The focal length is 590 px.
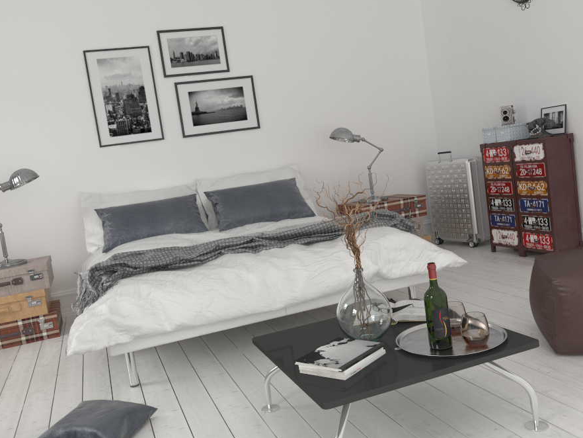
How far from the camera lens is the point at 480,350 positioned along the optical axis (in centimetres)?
195

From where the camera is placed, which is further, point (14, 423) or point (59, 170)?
point (59, 170)

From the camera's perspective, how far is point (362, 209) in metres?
5.04

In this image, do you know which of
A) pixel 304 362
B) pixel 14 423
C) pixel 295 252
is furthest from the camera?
pixel 295 252

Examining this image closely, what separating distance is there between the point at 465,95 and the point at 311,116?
4.79ft

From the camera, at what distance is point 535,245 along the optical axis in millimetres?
4554

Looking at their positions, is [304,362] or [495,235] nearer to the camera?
[304,362]

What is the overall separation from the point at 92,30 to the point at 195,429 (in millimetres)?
3726

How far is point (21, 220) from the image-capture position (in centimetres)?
482

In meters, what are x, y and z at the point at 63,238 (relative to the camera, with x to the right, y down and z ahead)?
(-1.92, 0.16, 4.93)

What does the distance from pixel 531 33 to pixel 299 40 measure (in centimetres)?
205

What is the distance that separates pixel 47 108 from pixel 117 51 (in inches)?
29.9

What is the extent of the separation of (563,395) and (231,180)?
340 cm

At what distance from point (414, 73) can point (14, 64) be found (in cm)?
370

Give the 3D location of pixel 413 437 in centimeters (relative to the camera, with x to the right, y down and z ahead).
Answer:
(44, 78, 210)

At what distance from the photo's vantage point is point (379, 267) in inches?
128

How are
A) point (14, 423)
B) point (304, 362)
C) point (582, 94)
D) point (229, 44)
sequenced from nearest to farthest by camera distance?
point (304, 362) → point (14, 423) → point (582, 94) → point (229, 44)

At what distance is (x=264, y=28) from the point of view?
541 cm

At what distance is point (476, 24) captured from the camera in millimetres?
5188

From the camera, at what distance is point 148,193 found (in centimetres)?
489

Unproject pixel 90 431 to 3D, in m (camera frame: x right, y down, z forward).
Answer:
(-0.79, 0.83, 2.31)

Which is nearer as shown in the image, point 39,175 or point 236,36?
point 39,175

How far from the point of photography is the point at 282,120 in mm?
5513
